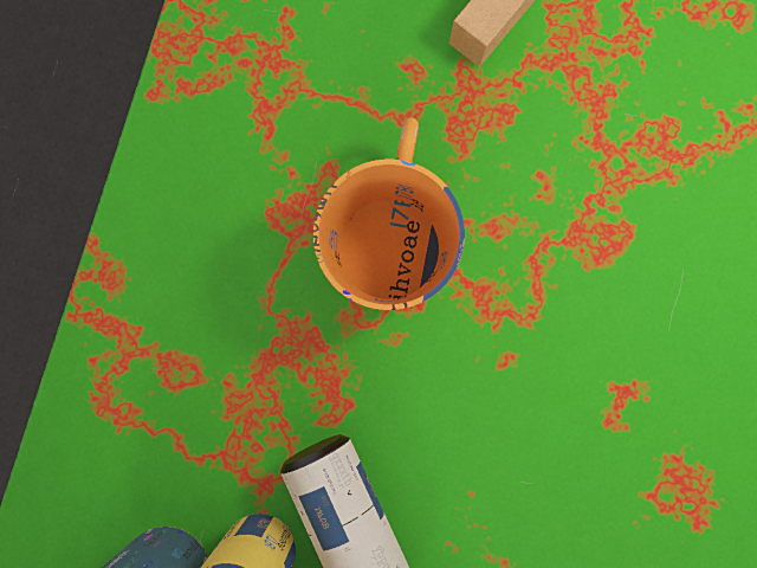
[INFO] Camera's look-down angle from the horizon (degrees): 87°
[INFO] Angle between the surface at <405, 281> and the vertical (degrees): 90°
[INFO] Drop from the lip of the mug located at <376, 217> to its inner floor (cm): 8 centimeters
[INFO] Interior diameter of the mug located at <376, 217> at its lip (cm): 9 centimeters
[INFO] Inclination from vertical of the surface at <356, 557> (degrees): 87°
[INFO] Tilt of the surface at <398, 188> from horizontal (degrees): 85°
